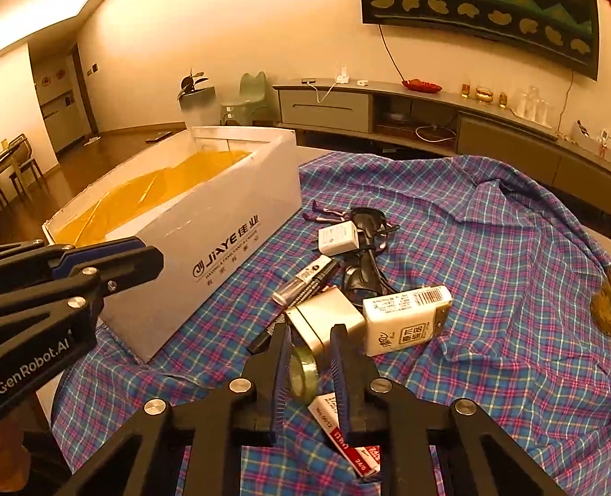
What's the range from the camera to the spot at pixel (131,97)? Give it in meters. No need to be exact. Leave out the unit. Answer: 2.81
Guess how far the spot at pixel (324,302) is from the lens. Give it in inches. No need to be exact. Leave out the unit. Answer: 9
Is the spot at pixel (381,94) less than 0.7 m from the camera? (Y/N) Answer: N
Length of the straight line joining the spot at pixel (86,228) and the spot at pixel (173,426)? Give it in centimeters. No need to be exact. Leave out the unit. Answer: 40
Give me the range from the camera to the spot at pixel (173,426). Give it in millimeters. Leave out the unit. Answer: 60
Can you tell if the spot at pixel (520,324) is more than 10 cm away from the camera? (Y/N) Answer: Y
